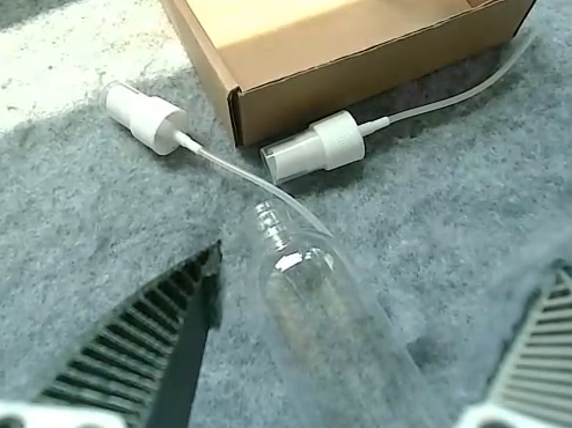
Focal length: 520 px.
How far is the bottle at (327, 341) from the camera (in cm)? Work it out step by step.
Real span: about 4.6 cm
Opposite edges: (278, 370), (381, 310)
Span in pixels = sqrt((381 - 278)^2 + (370 - 310)^2) = 119 px
Depth = focal length * real span / span in pixels = 520 * 4.6 / 119 = 20.1 cm
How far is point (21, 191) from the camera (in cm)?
24.5
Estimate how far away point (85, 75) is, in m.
0.28
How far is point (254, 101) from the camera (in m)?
0.21
